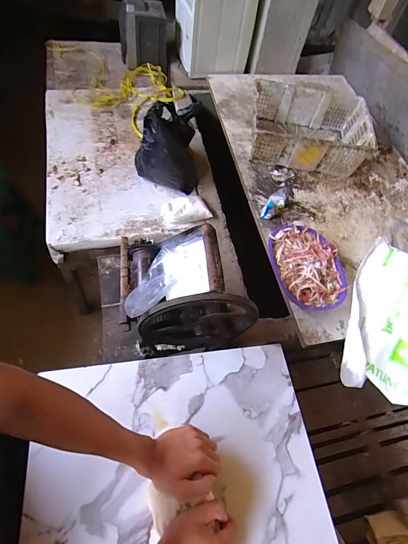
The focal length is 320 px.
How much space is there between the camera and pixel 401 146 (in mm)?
1511

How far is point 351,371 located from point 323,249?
14.85 inches

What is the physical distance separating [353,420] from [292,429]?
0.53 metres

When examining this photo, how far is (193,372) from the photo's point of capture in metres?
0.64

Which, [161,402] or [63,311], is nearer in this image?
[161,402]

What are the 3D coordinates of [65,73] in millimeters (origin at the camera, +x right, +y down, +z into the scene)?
(-658, -947, 1514)

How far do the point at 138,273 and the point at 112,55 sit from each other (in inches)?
64.17

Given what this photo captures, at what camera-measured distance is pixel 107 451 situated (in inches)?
17.29

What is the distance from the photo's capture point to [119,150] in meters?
1.28

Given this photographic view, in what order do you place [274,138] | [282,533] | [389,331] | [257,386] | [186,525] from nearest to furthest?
[186,525], [282,533], [257,386], [389,331], [274,138]

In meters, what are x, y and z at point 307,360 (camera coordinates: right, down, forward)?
(0.354, 0.302, 1.088)

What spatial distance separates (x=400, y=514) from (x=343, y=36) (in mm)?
2085

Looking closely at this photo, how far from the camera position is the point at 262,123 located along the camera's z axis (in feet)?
4.86

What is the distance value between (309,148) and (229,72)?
0.71m

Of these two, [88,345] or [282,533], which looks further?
[88,345]

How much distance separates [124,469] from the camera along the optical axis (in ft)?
1.78

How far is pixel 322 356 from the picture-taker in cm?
109.2

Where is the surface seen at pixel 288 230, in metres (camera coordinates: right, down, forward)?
(0.274, -0.133, 1.025)

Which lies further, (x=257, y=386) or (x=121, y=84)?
(x=121, y=84)

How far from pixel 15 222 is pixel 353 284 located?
1.57 metres

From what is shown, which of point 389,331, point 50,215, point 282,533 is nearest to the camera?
point 282,533

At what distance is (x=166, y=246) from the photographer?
74.1 cm

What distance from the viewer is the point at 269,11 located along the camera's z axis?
144.4 cm
